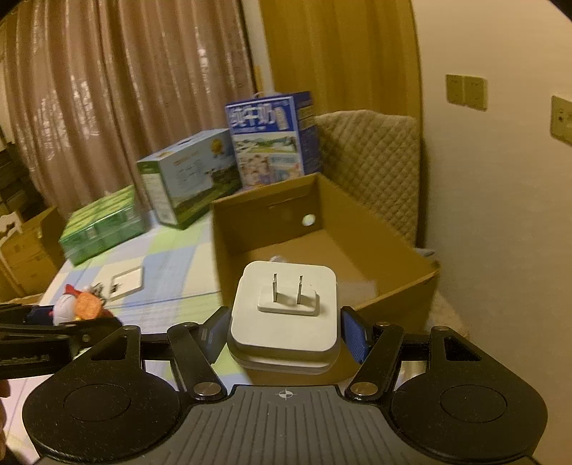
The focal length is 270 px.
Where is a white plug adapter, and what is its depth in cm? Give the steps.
Location: (285, 327)
Opposite edges: (232, 312), (338, 322)
Apparent span = sqrt((338 - 232)**2 + (322 - 312)**2) = 106 px
Real span ~ 5.0 cm
Distance from the camera = focal length * real span / apparent span = 270 * 5.0 / 106 = 12.7 cm
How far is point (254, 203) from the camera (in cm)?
49.9
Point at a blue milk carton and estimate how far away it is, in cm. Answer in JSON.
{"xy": [272, 131], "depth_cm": 63.7}
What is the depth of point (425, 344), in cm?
8.0
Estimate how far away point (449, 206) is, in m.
0.775
